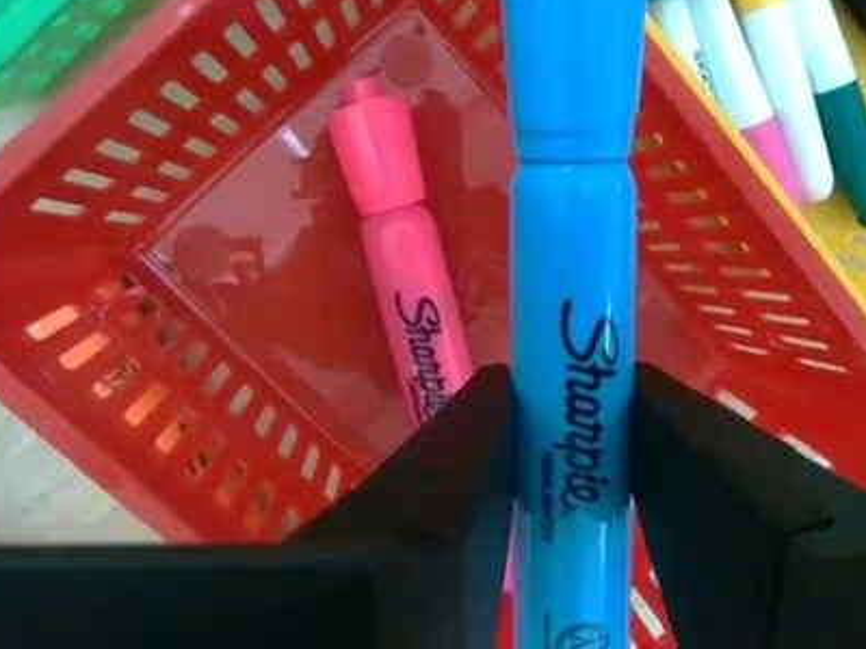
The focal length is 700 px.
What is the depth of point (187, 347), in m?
0.157
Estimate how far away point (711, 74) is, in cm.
16.6
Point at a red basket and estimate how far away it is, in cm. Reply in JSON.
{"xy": [130, 277], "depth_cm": 15.8}
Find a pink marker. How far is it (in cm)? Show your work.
Pixel: (371, 122)
Endpoints: (366, 257), (438, 239)
Size in pixels = sqrt((438 - 366)**2 + (257 - 239)**2) = 74 px
Real size ~ 1.7 cm
Depth = focal length * real size / size in pixels = 700 * 1.7 / 74 = 16.1 cm
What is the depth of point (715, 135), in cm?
11.6
